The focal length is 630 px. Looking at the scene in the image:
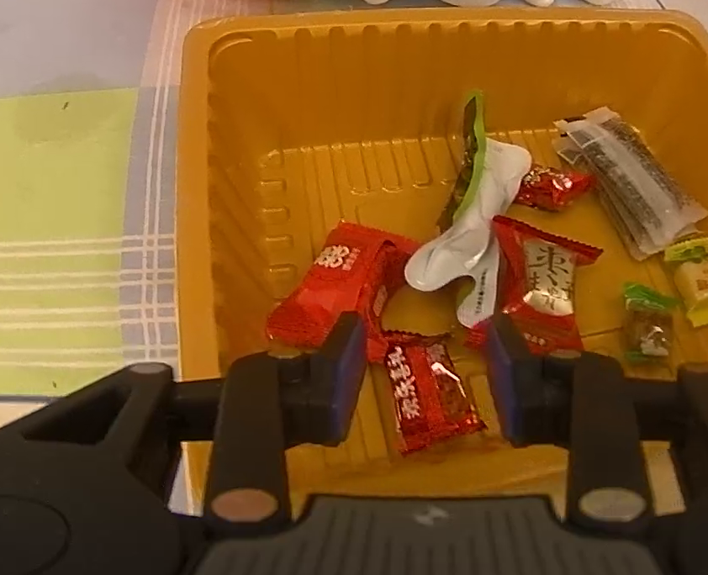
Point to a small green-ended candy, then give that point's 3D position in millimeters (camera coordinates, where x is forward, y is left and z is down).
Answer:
(648, 328), at (254, -128, 21)

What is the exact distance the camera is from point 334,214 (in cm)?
29.3

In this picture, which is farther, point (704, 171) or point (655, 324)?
point (704, 171)

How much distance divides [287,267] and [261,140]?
6.8cm

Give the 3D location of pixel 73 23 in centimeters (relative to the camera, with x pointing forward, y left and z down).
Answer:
(35.2, 18.7, -16.1)

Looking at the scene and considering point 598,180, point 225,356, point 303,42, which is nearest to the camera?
point 225,356

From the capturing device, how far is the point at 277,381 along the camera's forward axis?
0.100m

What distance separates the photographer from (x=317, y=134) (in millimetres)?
305

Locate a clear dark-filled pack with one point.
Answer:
(631, 180)

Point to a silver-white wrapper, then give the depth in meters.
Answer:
[467,244], 0.255 meters

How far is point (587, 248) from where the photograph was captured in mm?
264

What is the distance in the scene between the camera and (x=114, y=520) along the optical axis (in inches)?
2.45

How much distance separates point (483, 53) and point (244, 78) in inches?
4.57

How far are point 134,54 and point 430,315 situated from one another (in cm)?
23.3

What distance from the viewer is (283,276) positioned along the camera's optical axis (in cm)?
27.8

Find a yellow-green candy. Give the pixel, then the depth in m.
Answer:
[699, 280], 0.270 m

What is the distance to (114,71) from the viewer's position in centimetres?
33.3

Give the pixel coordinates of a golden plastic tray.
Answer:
(245, 45)

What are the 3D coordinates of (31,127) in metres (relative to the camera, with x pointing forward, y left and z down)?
(0.310, 0.183, -0.081)

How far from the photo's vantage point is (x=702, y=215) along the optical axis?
0.280 metres

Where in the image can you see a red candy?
[430,389]

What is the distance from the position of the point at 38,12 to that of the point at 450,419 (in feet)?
1.185

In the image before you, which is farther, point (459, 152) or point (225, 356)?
point (459, 152)
